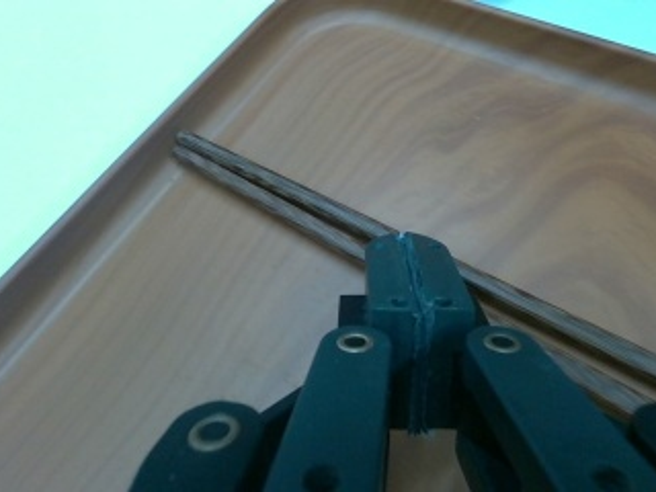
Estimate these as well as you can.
How long would a straight line from the point at (x=527, y=355) to the point at (x=103, y=113) be (mm)? Answer in JSON.
=> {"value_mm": 158}
What's the depth of the point at (x=17, y=169) in this frame (mm)? Answer in JSON.
=> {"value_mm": 154}
Of the point at (x=527, y=355) and the point at (x=103, y=113), which sits deeper in the scene? Answer in JSON.
=> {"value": "point at (x=103, y=113)"}
What's the distance from my viewpoint to the point at (x=119, y=277) (mm)? Answer in JSON.
=> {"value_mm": 128}
